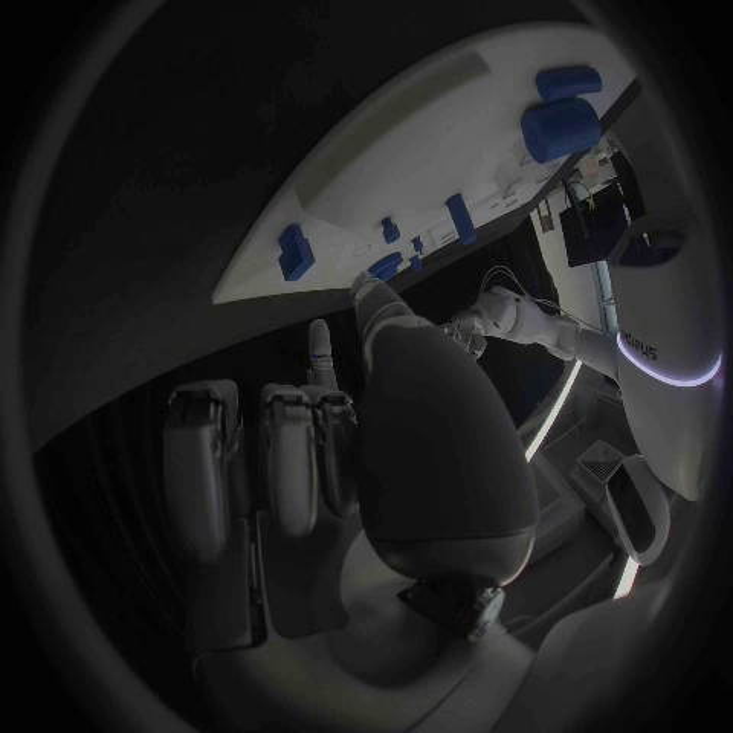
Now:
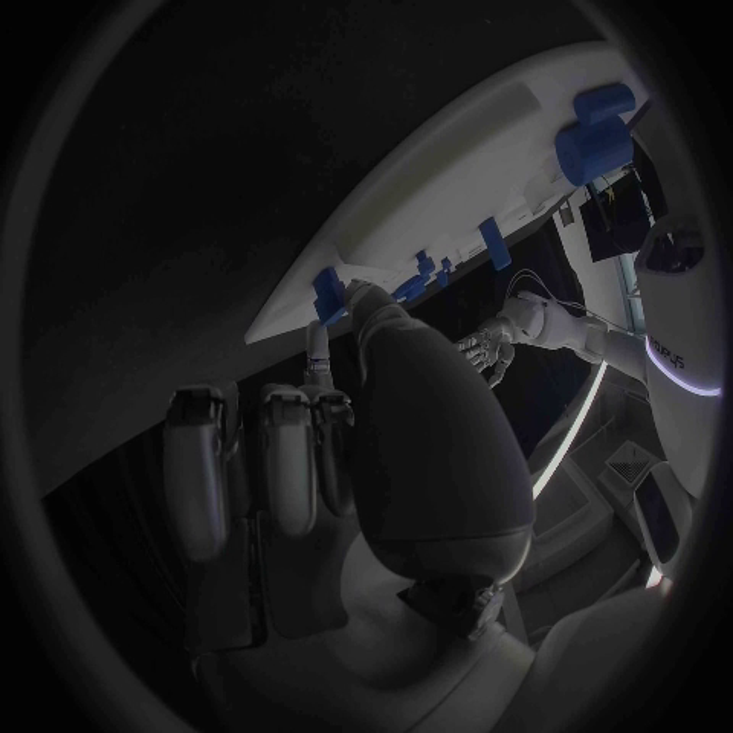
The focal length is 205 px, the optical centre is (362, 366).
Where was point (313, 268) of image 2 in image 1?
[278, 223]
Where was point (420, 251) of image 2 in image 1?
[386, 217]
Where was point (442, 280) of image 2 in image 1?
[415, 265]
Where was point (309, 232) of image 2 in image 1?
[275, 186]
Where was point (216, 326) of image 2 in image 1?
[183, 278]
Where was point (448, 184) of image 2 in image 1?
[406, 143]
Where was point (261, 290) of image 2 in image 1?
[229, 244]
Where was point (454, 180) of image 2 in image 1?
[412, 141]
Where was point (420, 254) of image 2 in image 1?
[385, 220]
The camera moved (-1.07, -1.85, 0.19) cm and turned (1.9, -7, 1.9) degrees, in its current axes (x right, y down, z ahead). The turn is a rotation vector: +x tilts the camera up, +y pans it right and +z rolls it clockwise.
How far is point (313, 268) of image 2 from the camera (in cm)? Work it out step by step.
In image 1: (278, 223)
Lens distortion: too large to triangulate
Depth by eye ≈ 11.7 cm
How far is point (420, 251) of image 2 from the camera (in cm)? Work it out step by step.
In image 1: (386, 217)
Lens distortion: too large to triangulate
Depth by eye ≈ 14.1 cm
